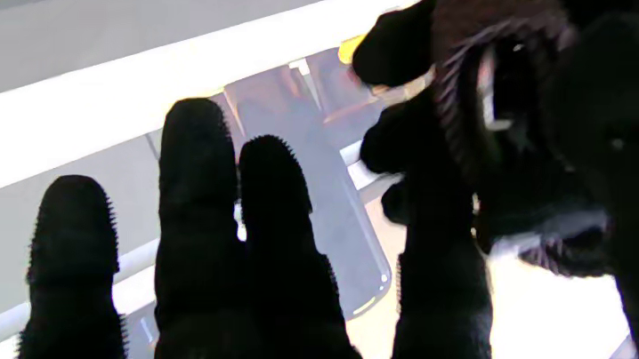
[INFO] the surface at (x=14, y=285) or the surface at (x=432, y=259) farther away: surface at (x=14, y=285)
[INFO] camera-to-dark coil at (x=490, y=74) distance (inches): 5
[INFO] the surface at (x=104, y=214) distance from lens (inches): 5
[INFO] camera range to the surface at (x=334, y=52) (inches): 20
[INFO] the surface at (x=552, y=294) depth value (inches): 25
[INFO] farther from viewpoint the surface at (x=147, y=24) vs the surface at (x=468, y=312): surface at (x=147, y=24)
